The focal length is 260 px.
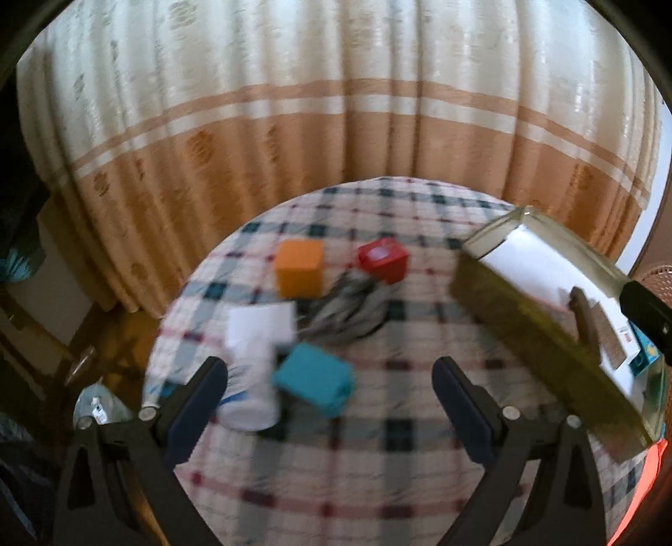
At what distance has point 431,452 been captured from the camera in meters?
0.132

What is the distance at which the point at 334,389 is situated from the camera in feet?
0.462

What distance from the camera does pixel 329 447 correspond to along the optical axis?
0.462ft

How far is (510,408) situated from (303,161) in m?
0.562

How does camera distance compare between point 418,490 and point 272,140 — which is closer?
point 418,490

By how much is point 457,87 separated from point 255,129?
1.206 feet

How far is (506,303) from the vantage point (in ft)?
0.553

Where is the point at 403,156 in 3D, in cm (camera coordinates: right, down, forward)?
(13.9, -24.2, 41.8)

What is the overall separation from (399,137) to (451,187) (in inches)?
5.13

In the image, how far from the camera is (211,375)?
9.1 cm

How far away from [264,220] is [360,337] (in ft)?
0.655

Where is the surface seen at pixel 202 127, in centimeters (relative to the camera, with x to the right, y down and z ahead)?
(-27.3, -34.6, 43.0)

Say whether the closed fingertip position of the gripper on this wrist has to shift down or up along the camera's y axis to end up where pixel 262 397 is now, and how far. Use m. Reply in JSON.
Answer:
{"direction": "down", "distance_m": 0.029}

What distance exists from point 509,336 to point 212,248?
654mm

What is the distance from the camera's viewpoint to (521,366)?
0.166 meters

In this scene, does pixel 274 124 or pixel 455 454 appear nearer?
pixel 455 454

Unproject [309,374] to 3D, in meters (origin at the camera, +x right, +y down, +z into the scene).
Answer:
(-0.011, 0.052, 0.148)

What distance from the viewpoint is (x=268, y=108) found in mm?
369

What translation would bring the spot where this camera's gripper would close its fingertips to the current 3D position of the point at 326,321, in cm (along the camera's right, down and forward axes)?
(-0.1, -1.1, 4.9)

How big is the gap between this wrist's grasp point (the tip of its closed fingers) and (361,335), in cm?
6.3

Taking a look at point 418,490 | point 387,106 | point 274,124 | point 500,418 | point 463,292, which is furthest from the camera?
point 274,124

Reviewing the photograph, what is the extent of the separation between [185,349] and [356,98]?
0.461m

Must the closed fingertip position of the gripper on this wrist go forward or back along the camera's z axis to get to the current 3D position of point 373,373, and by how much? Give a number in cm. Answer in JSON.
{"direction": "forward", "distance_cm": 4.8}

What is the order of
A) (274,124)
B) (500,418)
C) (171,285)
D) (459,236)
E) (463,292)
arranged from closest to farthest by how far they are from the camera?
(500,418) < (463,292) < (459,236) < (274,124) < (171,285)

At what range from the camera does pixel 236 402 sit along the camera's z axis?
0.129 meters

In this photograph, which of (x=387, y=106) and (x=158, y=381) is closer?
(x=158, y=381)

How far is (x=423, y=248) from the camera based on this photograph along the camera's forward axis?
28.0 cm
